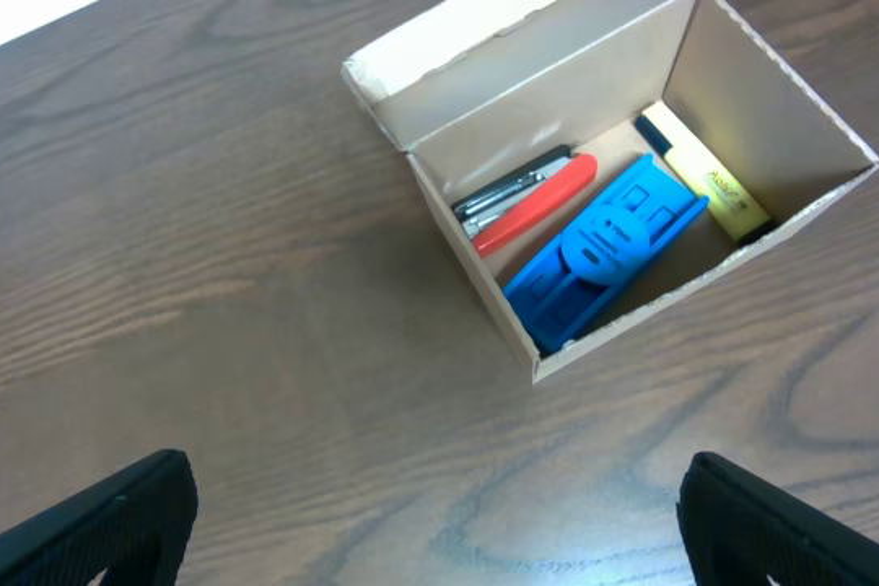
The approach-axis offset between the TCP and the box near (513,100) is 10.0 inches.
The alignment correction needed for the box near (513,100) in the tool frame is 1.9 inches right and 1.5 inches up.
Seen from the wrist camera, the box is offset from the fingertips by 1.9 inches right.
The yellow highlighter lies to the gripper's right.
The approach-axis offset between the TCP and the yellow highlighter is 10.3 inches.
